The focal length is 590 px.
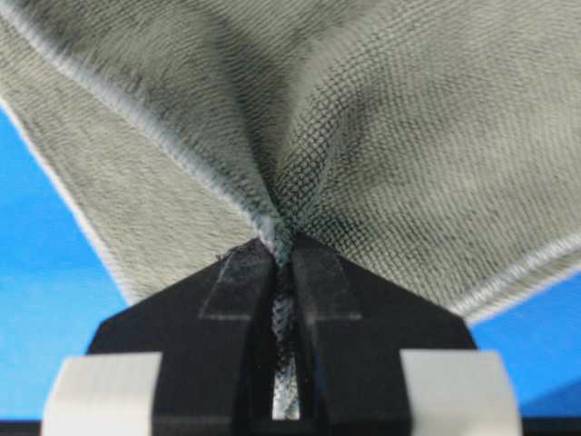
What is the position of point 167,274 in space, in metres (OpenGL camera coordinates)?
(-0.041, -0.017, -0.203)

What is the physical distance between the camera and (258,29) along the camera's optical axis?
18.5 centimetres

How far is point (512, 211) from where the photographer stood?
19.2cm

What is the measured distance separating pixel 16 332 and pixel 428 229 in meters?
0.170

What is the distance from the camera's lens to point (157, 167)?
7.86 inches

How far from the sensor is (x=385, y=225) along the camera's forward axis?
0.188 metres

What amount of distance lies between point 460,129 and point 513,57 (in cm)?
2.8

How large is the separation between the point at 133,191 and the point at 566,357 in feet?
0.567

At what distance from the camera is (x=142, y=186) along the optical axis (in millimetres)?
202

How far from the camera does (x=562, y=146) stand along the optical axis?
0.191m

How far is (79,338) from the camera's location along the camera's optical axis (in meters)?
0.238

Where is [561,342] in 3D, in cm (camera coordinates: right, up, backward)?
(10.4, -4.4, -22.4)

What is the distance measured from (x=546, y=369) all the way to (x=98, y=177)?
7.15 inches

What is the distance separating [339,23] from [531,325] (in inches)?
5.16

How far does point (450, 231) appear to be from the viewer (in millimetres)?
190

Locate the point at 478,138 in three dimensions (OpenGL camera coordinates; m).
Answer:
(0.062, 0.029, -0.192)

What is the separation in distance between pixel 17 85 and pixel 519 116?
16.7cm

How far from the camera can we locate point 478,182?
0.629ft
